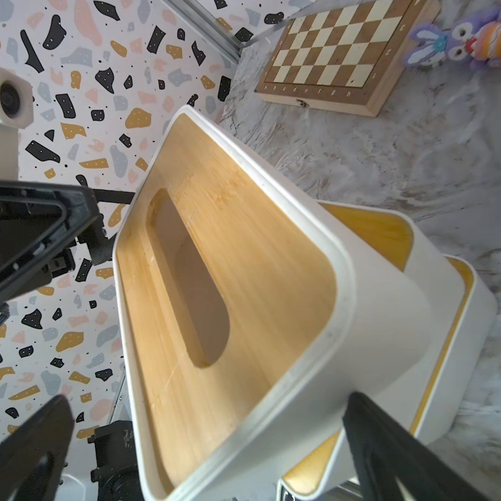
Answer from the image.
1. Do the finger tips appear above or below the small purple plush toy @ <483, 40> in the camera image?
below
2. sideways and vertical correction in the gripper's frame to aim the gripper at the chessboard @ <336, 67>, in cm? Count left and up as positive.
[-16.6, 12.4]
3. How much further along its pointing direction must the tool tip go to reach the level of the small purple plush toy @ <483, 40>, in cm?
23.2
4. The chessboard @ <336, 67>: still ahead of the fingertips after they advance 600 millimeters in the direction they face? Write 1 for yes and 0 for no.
0
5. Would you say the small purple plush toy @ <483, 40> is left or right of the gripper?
right
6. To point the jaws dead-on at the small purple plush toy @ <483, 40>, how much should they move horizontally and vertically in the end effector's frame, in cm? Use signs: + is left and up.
[-23.6, 13.0]
